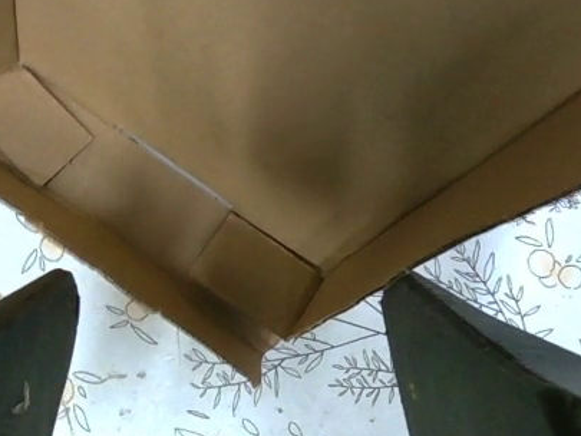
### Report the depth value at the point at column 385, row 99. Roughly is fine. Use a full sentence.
The point at column 385, row 99 lies at roughly 0.13 m from the camera.

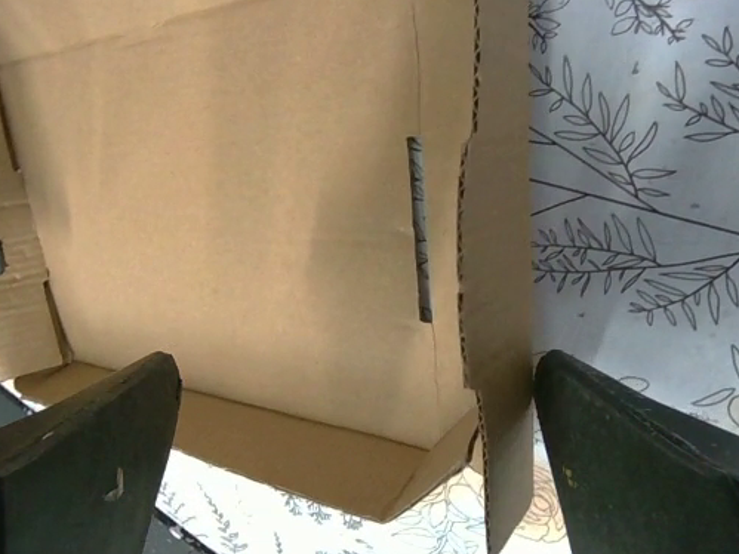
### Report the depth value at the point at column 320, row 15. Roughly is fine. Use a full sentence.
The point at column 320, row 15 lies at roughly 0.17 m from the camera.

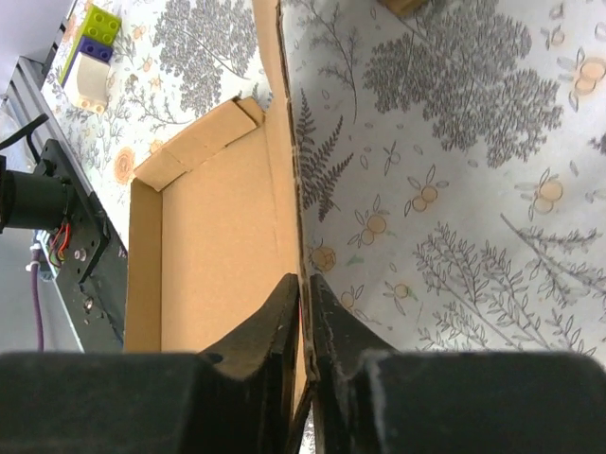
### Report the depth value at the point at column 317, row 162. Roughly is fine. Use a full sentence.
The point at column 317, row 162 lies at roughly 0.28 m from the camera.

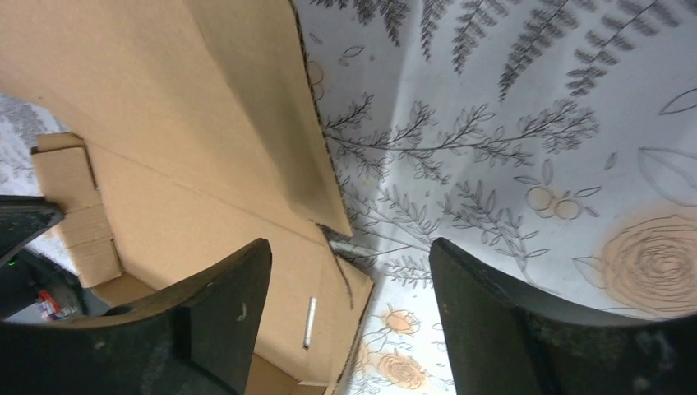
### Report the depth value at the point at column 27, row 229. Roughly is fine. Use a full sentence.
The point at column 27, row 229 lies at roughly 0.25 m from the camera.

